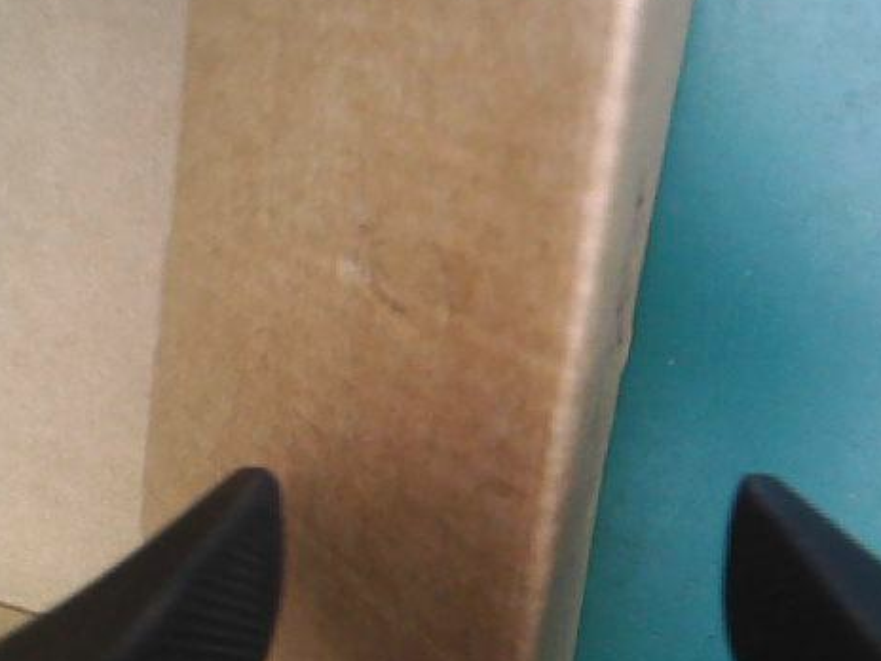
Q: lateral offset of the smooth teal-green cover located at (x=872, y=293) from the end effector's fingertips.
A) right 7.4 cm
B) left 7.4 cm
A)
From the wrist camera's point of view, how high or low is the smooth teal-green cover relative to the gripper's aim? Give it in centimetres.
up 0.7 cm
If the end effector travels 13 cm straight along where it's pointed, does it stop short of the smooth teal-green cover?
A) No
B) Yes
A)
